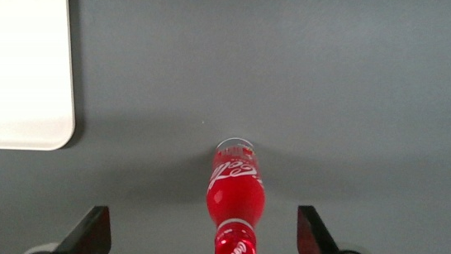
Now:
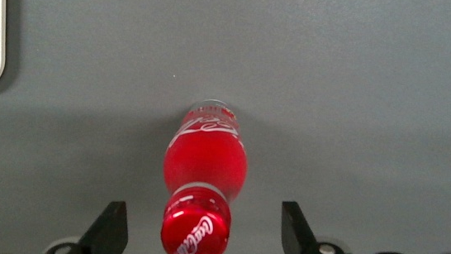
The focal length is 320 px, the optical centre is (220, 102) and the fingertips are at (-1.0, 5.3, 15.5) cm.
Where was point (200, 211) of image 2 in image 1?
[237, 239]
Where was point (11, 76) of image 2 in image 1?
[80, 132]
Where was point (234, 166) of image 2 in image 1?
[256, 201]
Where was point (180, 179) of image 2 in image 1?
[220, 215]
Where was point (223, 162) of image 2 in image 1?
[248, 200]
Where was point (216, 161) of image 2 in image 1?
[243, 200]
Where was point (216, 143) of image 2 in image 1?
[242, 186]
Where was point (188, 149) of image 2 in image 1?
[223, 192]
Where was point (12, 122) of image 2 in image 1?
[84, 167]
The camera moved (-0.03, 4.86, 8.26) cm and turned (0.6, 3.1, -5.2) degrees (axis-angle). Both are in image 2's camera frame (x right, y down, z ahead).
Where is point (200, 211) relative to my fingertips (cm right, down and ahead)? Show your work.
Same point in image 1: (237, 239)
Lens distortion: small
Corrected for the turn = (237, 239) rotated by (-0.6, -3.1, 5.2) degrees = (207, 243)
Disparity in y = 243 − 211 = 32 px
Pixels from centre = 243 − 102 = 141 px
Depth = (focal length × move down − pixels from centre × move ahead) ÷ disparity = (320 × 4.86 − 141 × 8.26) ÷ 32 = (1555.2 − 1164.66) ÷ 32 = 390.54 ÷ 32 = 12.2 cm
Right of the camera = (x − centre x) × depth ÷ focal length = (200 − 220) × 12.2 ÷ 320 = -0.8 cm
Down from the camera = (y − centre y) × depth ÷ focal length = (211 − 102) × 12.2 ÷ 320 = 4.2 cm
From the fingertips = (right, down, depth) − fingertips = (-0.8, 4.2, 12.2) − (-1.0, 5.3, 15.5) = (0.2, -1.1, -3.3) cm
Between the fingers? maybe
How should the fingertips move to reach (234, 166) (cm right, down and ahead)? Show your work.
Same point in image 1: (256, 201)
Lens distortion: small
Corrected for the turn = (256, 201) rotated by (-0.6, -3.1, 5.2) degrees = (229, 206)
Disparity in y = 206 − 166 = 40 px
Pixels from centre = 206 − 102 = 104 px
Depth = (focal length × move down − pixels from centre × move ahead) ÷ disparity = (320 × 4.86 − 104 × 8.26) ÷ 40 = (1555.2 − 859.04) ÷ 40 = 696.16 ÷ 40 = 17.4 cm
Right of the camera = (x − centre x) × depth ÷ focal length = (234 − 220) × 17.4 ÷ 320 = 0.8 cm
Down from the camera = (y − centre y) × depth ÷ focal length = (166 − 102) × 17.4 ÷ 320 = 3.5 cm
From the fingertips = (right, down, depth) − fingertips = (0.8, 3.5, 17.4) − (-1.0, 5.3, 15.5) = (1.8, -1.8, 1.9) cm
Between the fingers? no
